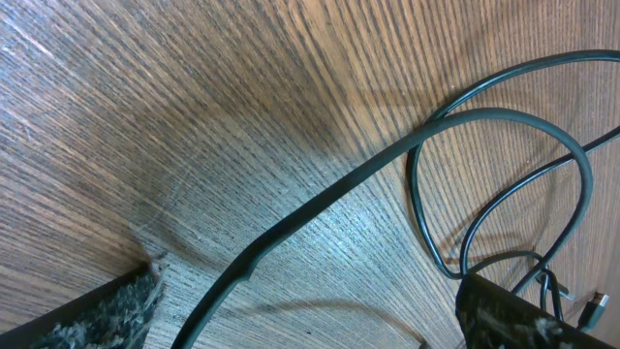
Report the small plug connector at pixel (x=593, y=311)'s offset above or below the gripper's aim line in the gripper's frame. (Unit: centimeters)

down by 19.0

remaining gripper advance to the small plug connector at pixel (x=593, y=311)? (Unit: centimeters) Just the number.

15.2

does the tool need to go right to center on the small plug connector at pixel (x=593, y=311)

yes

